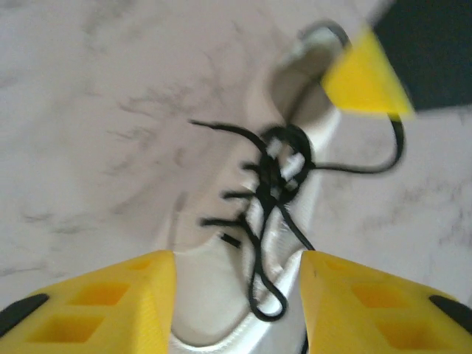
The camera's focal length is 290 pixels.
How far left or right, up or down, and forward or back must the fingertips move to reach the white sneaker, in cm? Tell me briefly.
Approximately 1.0 cm left, 4.8 cm down and 3.9 cm forward.
